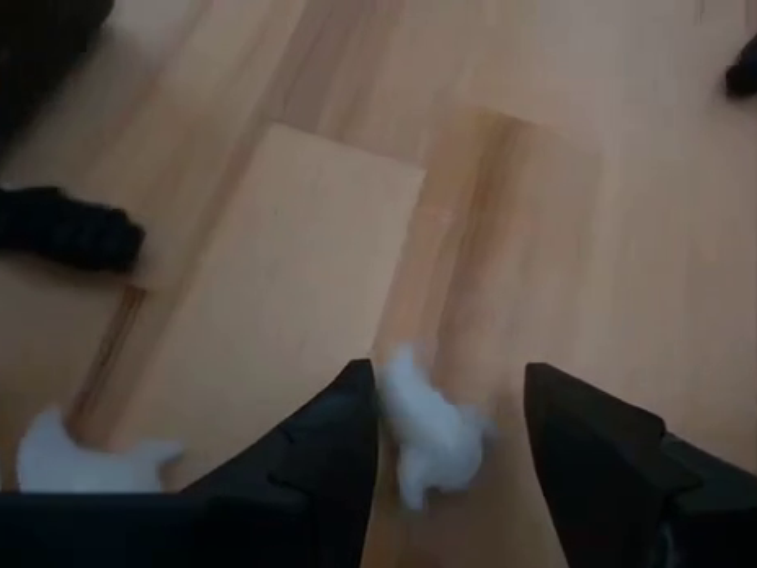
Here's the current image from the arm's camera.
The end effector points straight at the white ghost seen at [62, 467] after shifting 7.2 cm left and 0.4 cm down.
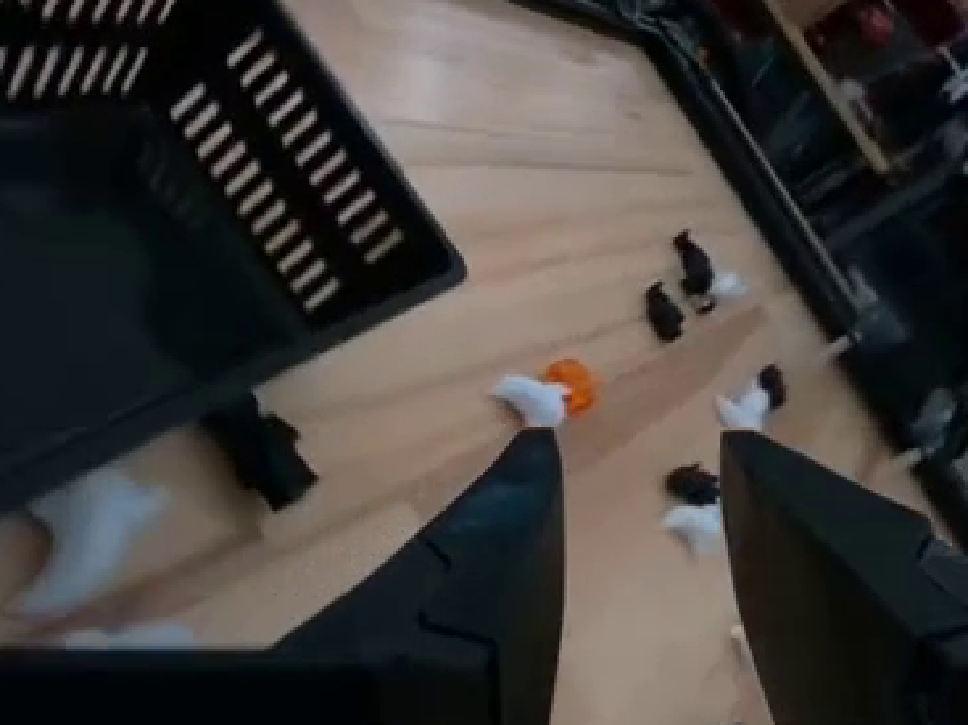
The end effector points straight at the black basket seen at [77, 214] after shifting 13.9 cm left and 0.6 cm up.
